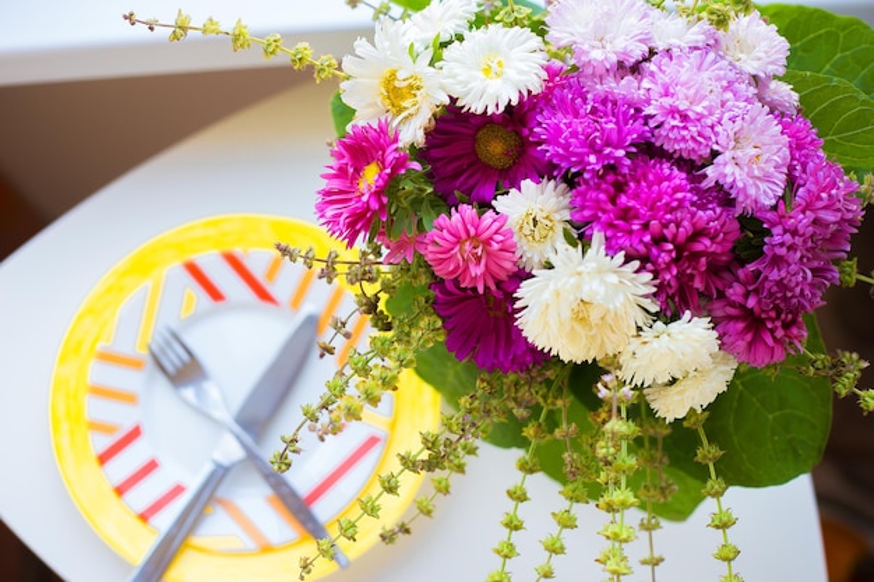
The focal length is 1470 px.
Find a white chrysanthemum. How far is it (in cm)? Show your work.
Pixel: (584, 303)
Edges: (517, 321), (652, 285)
Size in pixels = sqrt((652 - 517)**2 + (321 - 285)**2) = 140 px
Physical size ~ 6.4 cm
Distance = focal length * physical size / size in pixels = 1470 * 6.4 / 140 = 67.2 cm
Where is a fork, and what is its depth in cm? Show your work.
Pixel: (222, 413)
Edges: (155, 335), (348, 564)
Size in pixels = sqrt((348 - 155)**2 + (564 - 335)**2) = 299 px
Physical size ~ 20.1 cm
Distance = focal length * physical size / size in pixels = 1470 * 20.1 / 299 = 98.8 cm
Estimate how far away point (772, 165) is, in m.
0.689
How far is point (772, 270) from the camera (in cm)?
68.7
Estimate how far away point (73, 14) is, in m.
1.104
